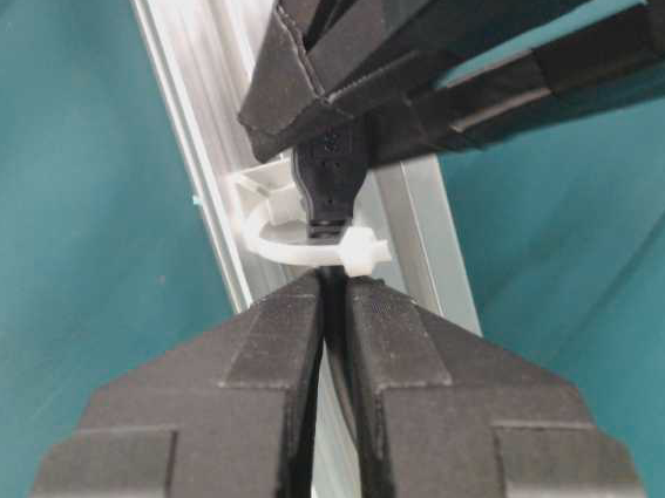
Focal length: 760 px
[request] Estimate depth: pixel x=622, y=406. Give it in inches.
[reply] 10.4 in
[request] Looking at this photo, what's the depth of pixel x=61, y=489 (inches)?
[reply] 2.8 in
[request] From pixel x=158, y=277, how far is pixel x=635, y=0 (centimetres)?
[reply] 17.1 cm
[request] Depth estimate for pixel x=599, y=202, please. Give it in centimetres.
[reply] 24.9 cm
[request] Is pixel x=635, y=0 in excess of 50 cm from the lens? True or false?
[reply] False
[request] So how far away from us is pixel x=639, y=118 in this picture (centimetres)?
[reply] 24.9 cm
